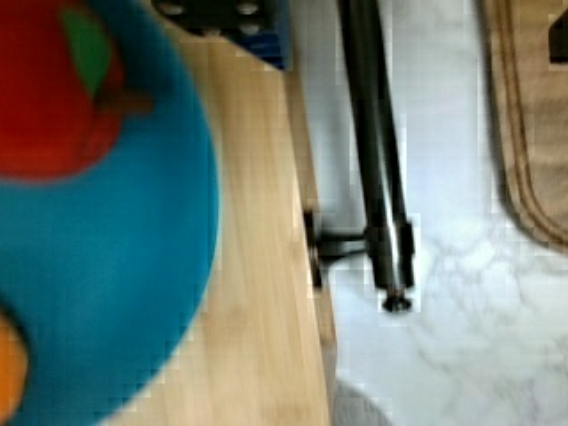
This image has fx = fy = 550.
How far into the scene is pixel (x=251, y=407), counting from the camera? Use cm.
Roughly 25.2 cm
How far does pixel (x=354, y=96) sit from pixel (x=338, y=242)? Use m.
Roughly 0.075 m
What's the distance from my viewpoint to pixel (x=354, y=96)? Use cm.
Roughly 27.6 cm
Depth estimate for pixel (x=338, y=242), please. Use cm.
Roughly 28.2 cm
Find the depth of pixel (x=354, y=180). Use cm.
Roughly 36.4 cm
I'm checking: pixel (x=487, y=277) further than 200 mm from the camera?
Yes
